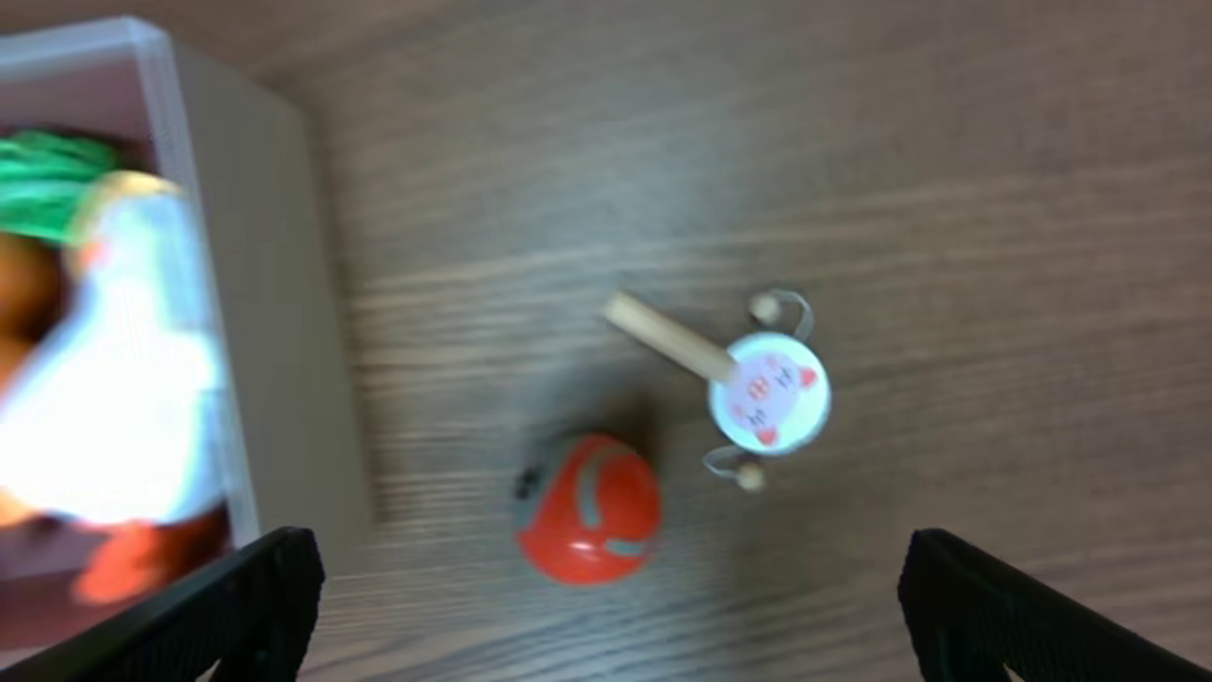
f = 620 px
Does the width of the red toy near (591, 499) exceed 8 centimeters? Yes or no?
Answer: no
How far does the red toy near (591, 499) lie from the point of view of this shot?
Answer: 21.7 centimeters, roughly.
